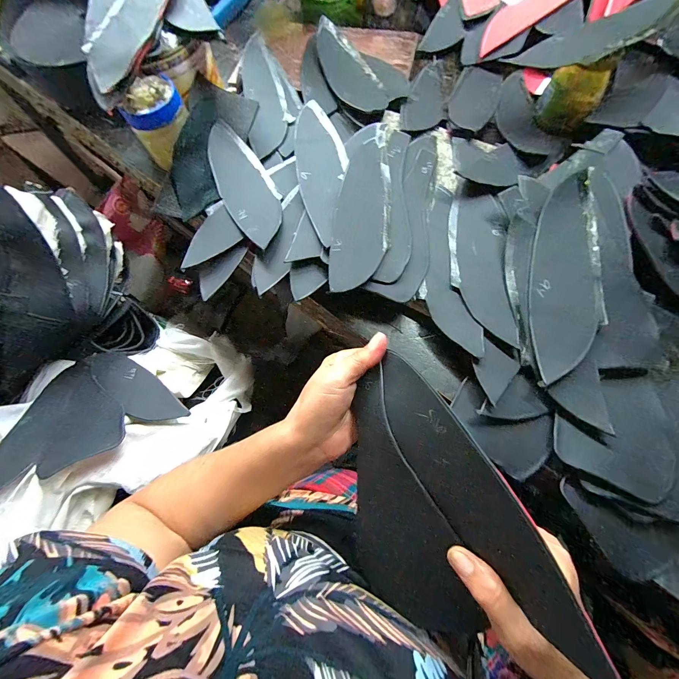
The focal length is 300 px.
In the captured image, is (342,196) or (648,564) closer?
(342,196)

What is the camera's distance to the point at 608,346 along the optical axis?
0.30 meters

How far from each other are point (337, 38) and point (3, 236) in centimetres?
56.2

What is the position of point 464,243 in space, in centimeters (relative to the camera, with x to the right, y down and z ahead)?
(14.7, -11.3, 35.7)

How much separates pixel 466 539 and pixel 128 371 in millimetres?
492

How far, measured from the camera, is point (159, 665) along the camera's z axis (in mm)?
158

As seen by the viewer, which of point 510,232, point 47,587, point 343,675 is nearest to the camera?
point 47,587

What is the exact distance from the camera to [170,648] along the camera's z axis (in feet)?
0.55

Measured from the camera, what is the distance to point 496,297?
330 mm

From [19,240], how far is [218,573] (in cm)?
50.1

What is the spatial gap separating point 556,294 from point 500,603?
0.915 feet

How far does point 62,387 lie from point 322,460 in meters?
0.45

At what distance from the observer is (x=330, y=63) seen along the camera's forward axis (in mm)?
462

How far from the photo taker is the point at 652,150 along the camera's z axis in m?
0.37

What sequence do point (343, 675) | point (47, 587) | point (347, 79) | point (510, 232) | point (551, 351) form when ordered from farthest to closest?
point (347, 79) → point (510, 232) → point (551, 351) → point (343, 675) → point (47, 587)

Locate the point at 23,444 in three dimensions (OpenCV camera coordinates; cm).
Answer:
(-41.1, 13.7, 39.5)

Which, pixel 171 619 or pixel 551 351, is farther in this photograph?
pixel 551 351

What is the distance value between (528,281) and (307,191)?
10.78 inches

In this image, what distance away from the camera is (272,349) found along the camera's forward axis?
61.3 cm

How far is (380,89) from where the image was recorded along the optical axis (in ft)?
1.47

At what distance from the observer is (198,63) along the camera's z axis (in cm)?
41.4

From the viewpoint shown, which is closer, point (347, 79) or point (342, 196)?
point (342, 196)

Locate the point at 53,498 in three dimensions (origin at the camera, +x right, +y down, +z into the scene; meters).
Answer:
(-0.338, 0.187, 0.358)
